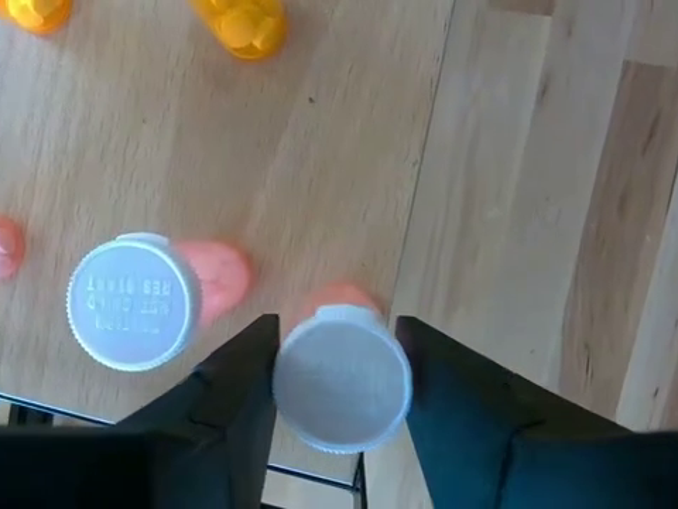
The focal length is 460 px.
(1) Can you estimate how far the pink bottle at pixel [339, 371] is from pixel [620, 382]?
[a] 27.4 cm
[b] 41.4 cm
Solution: a
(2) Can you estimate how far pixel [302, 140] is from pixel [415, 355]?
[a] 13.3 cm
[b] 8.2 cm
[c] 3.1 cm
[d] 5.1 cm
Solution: b
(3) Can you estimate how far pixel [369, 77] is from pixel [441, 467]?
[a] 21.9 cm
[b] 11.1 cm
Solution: b
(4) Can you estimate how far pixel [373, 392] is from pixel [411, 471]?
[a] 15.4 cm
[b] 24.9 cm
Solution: b
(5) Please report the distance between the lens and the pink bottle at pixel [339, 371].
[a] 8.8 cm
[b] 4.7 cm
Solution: a
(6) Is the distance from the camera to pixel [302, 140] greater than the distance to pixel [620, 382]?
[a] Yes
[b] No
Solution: b
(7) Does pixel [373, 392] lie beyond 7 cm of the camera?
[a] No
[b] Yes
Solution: b
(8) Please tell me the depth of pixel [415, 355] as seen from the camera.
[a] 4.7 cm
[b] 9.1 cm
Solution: b
